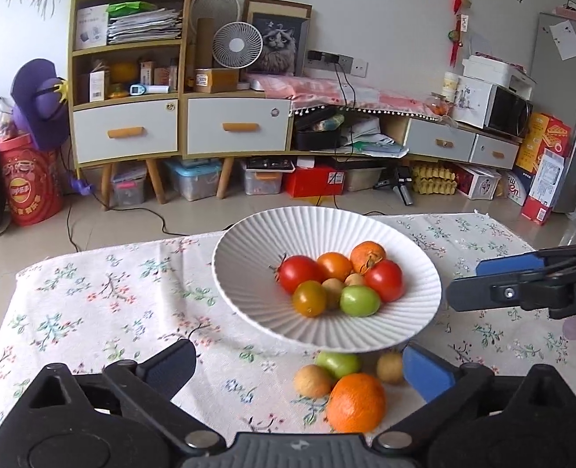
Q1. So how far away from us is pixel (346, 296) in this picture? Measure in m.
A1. 0.255 m.

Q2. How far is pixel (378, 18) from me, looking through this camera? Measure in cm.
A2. 121.8 cm.

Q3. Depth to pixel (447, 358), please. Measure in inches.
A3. 9.6 in.

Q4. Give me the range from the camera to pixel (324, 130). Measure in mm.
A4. 1133 mm.

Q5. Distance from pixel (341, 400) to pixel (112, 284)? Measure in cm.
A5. 23.9 cm.

